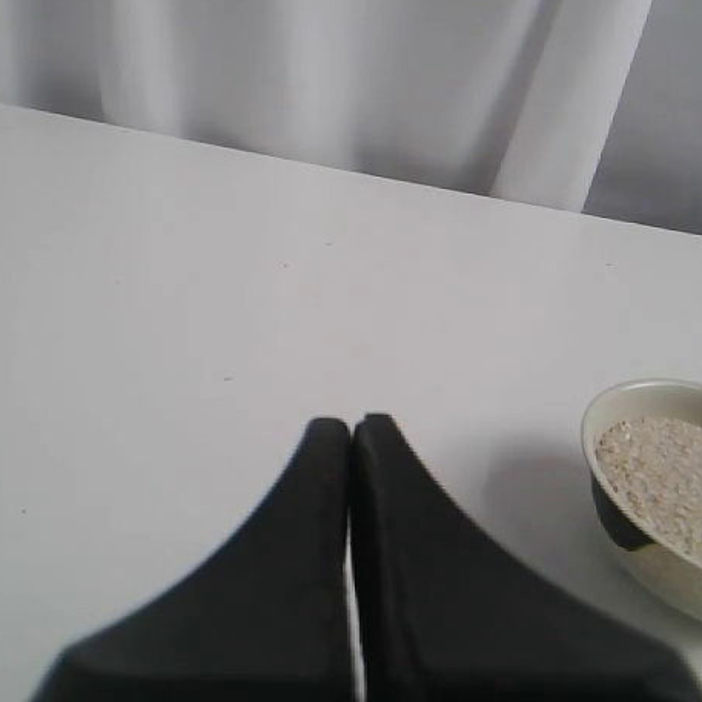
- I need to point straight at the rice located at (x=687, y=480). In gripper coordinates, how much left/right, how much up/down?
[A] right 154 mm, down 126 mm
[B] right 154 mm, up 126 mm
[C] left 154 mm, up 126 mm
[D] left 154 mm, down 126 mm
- [A]
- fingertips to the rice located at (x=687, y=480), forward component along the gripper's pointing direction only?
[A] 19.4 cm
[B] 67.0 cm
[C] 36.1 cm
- [A]
